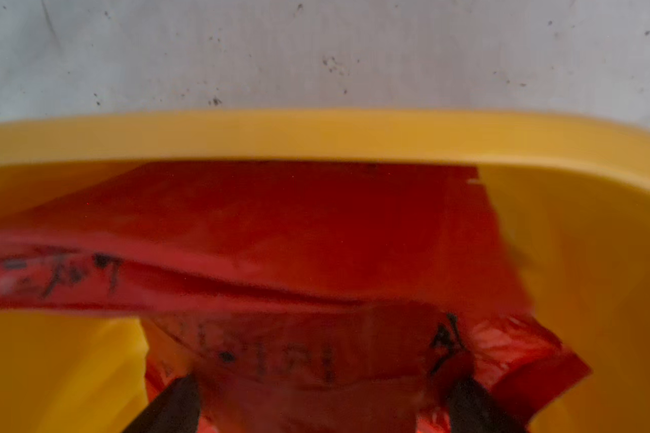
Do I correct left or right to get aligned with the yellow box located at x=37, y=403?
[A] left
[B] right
A
